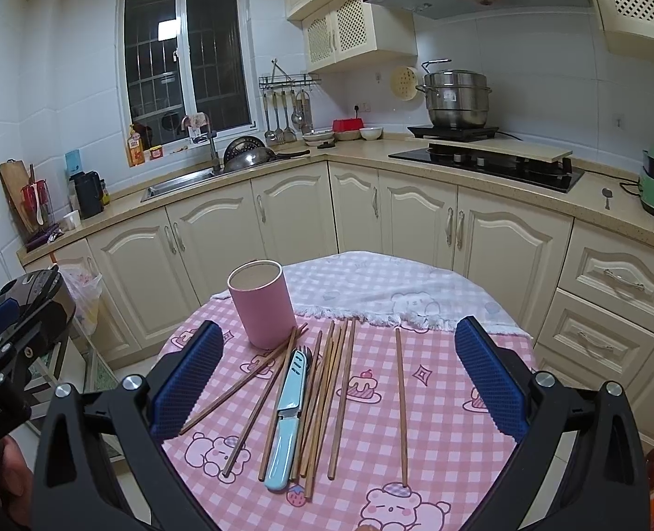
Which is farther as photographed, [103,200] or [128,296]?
[103,200]

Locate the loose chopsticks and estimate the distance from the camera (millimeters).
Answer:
[327, 395], 327 millimeters

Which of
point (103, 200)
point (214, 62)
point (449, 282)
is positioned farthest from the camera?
point (214, 62)

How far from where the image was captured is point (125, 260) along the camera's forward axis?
3.565 ft

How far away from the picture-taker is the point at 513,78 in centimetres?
88.4

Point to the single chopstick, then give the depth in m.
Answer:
(402, 406), 0.297 m

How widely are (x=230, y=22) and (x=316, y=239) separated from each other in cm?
162.1

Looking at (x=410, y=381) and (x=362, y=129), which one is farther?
(x=362, y=129)

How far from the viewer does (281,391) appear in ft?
1.10

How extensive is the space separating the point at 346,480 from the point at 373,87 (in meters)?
2.02

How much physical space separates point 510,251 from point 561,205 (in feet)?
0.77

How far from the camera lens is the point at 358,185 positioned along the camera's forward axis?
1.31 meters

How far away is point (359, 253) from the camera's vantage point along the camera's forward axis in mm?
617

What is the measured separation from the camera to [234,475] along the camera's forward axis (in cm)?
23.8

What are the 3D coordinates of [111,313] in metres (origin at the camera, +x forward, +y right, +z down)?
(1.118, -1.070, 0.266)

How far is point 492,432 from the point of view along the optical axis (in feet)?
0.77

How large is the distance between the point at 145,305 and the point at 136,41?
163.3 centimetres

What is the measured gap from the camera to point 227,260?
137.3 centimetres

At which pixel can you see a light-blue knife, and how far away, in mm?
[284,426], 283 mm

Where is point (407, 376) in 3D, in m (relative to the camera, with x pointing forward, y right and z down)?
(0.335, 0.100, 0.141)

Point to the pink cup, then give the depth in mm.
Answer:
(261,302), 370 mm

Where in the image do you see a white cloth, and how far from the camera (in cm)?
(384, 287), 50.2 cm
